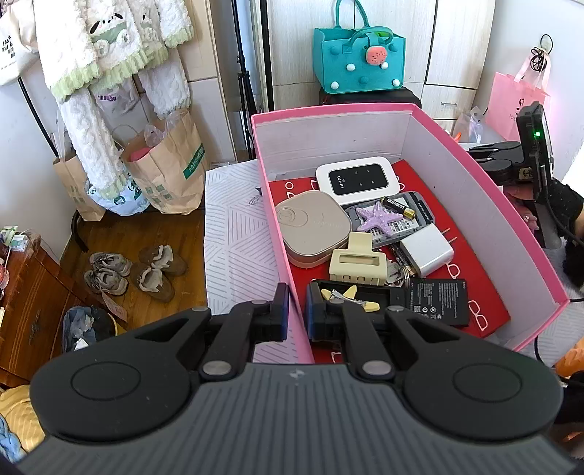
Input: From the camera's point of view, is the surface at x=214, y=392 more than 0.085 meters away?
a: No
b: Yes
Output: a: No
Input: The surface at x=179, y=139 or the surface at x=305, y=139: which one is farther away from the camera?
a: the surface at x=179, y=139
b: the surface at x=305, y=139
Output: a: the surface at x=179, y=139
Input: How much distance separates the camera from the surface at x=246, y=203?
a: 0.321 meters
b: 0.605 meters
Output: a: 0.321 meters
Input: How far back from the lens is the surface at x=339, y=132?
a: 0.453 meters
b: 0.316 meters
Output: b: 0.316 meters
